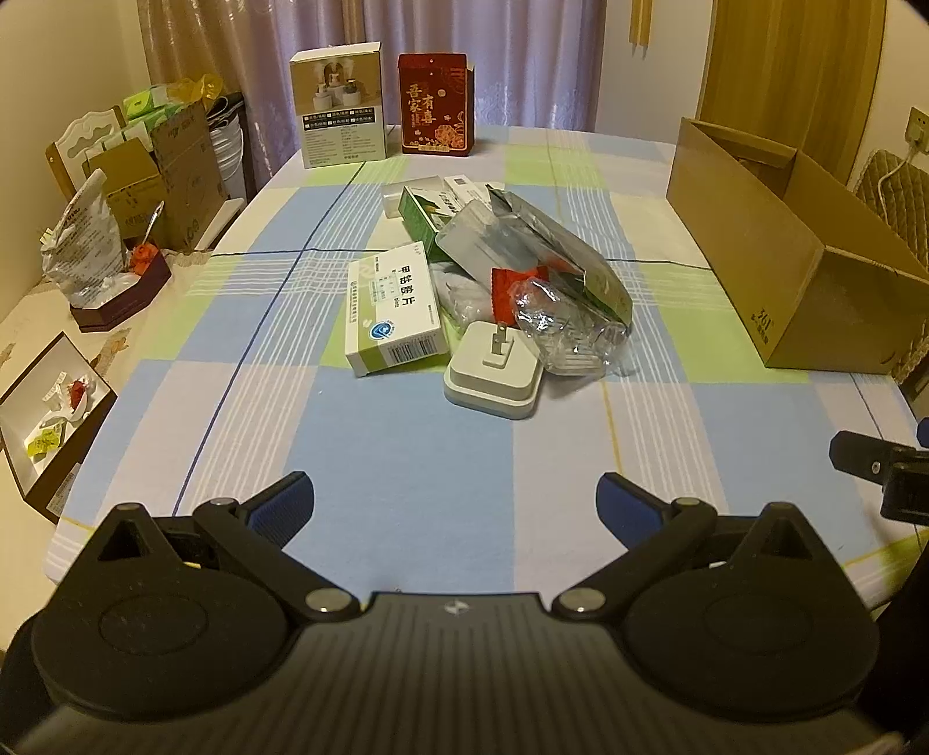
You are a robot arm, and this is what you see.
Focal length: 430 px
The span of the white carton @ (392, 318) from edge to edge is 2.8 in.
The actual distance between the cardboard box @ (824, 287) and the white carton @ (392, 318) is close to 13.6 in.
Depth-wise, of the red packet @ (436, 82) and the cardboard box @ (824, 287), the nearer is the cardboard box.
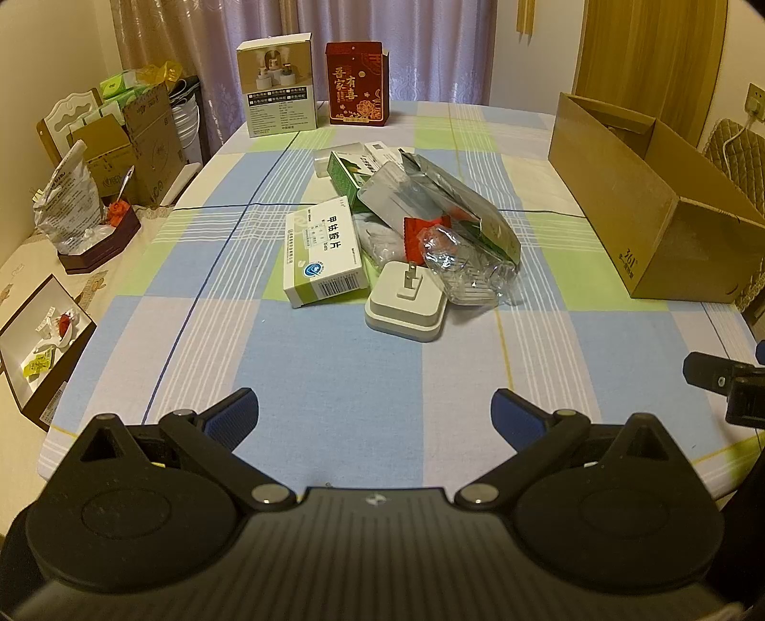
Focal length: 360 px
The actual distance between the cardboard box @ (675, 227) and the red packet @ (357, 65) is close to 21.4 in.
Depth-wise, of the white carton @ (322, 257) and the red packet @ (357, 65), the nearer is the white carton.
